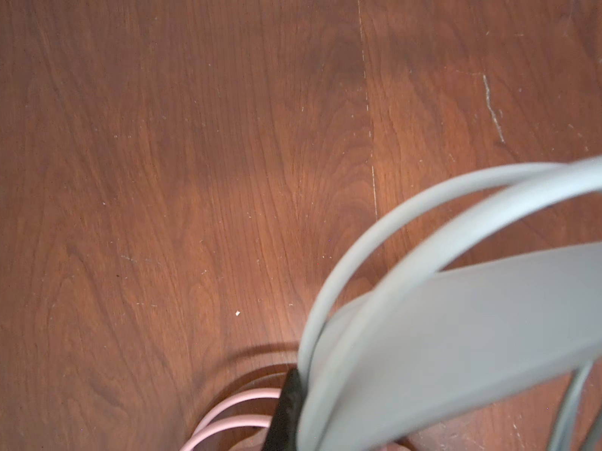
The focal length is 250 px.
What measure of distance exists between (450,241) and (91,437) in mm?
311

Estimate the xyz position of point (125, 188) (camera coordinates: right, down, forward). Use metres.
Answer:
(-0.140, -0.027, 0.208)

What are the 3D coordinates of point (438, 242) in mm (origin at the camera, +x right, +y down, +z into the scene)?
(29, 4, 53)

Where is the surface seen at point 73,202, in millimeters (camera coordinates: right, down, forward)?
(-182, -17, 209)

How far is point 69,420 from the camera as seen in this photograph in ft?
0.701

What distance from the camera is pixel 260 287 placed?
8.18 inches

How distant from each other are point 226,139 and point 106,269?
0.139 m

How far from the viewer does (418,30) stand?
0.201 meters

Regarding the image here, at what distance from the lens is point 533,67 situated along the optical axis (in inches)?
7.87

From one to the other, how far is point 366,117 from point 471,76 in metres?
0.089

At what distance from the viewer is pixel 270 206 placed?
0.675ft

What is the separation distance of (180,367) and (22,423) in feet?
0.466

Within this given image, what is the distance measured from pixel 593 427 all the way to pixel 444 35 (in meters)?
0.333

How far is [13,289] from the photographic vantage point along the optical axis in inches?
8.34

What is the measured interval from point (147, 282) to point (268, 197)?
0.387 feet

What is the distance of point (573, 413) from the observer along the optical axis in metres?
0.206

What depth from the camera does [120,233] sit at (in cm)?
20.9

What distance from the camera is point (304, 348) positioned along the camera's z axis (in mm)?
86
